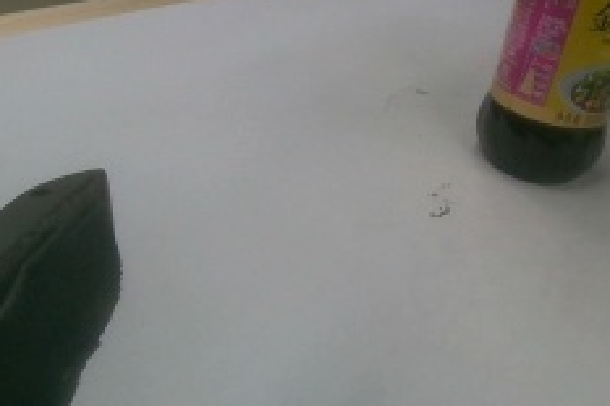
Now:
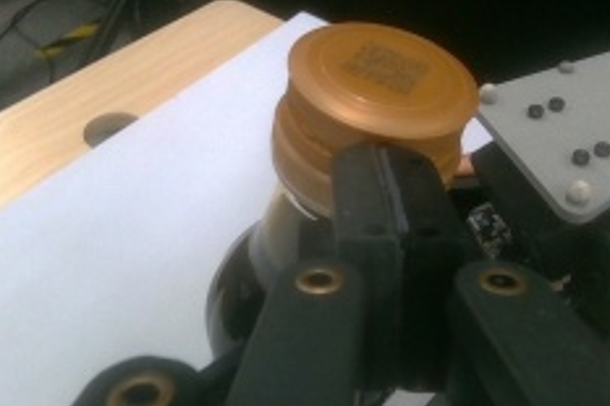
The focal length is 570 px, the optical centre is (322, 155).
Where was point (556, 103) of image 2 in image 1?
moved
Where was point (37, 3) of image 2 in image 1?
hidden
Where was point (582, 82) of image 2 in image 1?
moved
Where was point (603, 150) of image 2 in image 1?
out of view
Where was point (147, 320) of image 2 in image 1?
[278, 56]
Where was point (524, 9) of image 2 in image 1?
out of view
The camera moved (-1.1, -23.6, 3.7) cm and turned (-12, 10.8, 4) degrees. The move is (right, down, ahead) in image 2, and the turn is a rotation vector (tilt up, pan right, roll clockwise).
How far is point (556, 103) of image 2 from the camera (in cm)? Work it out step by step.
Same point in image 1: it moved, so can't triangulate
Depth ~ 17.1 cm
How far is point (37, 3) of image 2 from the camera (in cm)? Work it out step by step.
Same point in image 1: hidden, so can't triangulate
Depth ~ 172.5 cm
